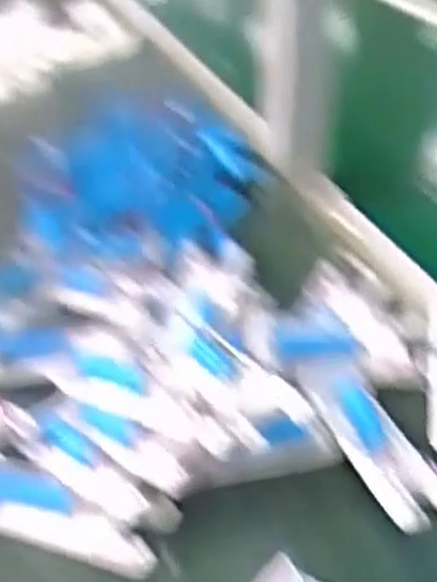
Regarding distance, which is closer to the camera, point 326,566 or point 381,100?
point 326,566

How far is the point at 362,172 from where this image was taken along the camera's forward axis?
1572mm

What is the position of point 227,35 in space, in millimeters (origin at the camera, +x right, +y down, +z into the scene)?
(11, -427, 1447)

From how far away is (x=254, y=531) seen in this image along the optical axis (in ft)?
1.365

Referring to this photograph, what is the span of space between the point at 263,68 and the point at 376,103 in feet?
0.676

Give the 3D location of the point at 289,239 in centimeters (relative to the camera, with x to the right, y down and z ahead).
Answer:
(5.0, -3.7, 62.1)

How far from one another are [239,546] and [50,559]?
0.303 ft

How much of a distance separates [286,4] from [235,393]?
1062 millimetres

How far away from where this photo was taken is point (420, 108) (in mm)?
1438

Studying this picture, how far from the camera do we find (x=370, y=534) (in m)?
0.408

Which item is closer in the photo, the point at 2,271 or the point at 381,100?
the point at 2,271

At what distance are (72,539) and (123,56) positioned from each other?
724mm

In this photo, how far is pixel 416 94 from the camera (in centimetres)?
142.0

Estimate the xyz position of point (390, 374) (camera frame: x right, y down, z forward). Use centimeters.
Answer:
(9.7, 4.8, 48.7)

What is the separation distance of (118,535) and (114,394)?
7.9 centimetres

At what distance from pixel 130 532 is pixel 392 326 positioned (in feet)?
0.692

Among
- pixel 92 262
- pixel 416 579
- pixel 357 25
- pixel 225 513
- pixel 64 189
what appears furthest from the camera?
pixel 357 25

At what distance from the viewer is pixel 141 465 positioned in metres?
0.407

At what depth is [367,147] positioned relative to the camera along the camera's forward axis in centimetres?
153.4

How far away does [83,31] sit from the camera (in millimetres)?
1074

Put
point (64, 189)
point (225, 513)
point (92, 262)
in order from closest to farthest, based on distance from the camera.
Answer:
1. point (225, 513)
2. point (92, 262)
3. point (64, 189)

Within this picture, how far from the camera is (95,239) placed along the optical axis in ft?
1.990

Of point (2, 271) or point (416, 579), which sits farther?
point (2, 271)
